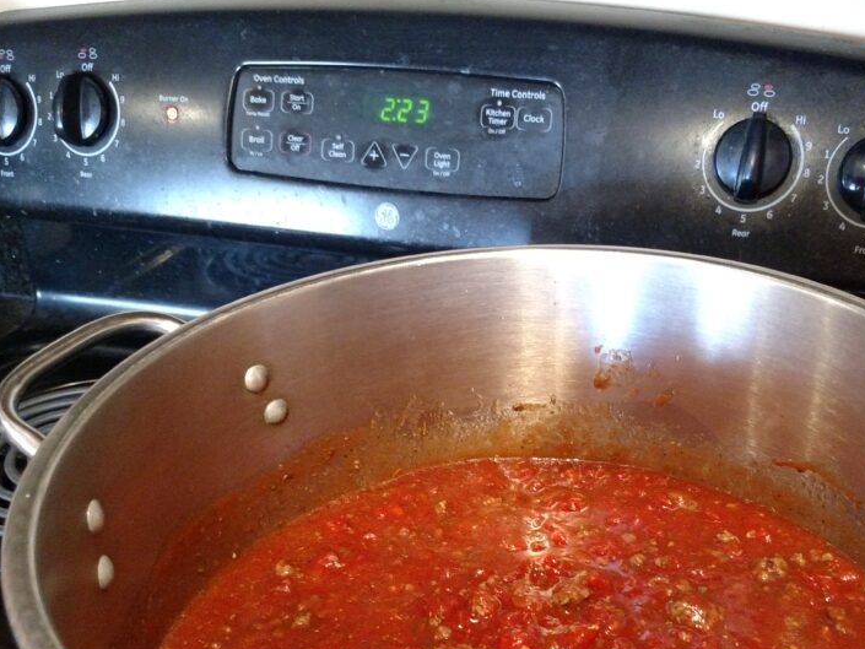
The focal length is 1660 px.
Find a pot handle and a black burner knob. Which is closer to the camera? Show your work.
Pot handle: at (54, 358), depth ≈ 84.7 cm
Black burner knob: at (752, 158), depth ≈ 95.1 cm
Comparison: 84.7 < 95.1
Closer: pot handle
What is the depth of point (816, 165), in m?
0.955
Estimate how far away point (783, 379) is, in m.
0.964
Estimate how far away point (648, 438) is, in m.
1.041
